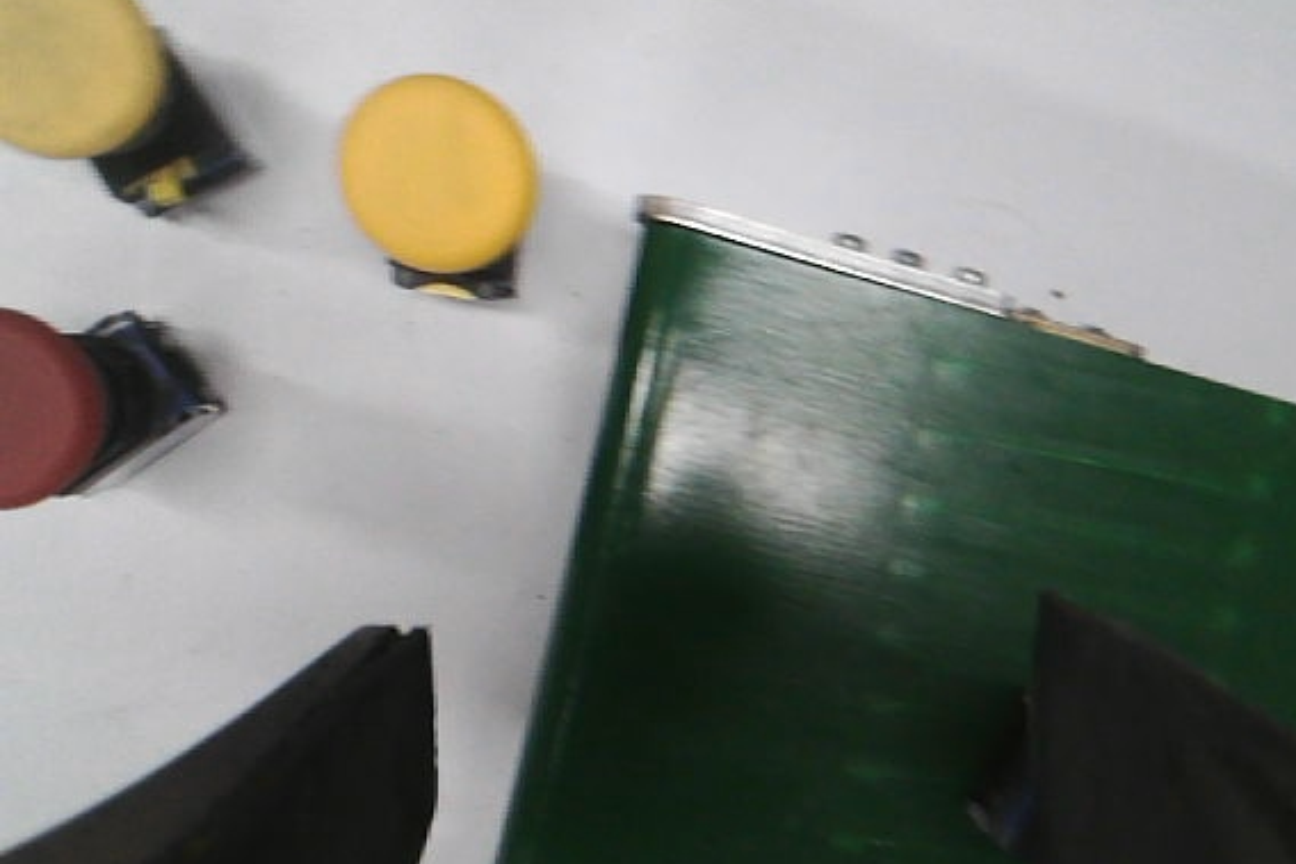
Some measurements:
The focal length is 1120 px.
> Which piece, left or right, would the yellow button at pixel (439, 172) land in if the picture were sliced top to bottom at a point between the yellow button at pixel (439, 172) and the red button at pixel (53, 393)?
right
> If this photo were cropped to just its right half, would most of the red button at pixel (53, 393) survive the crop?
no
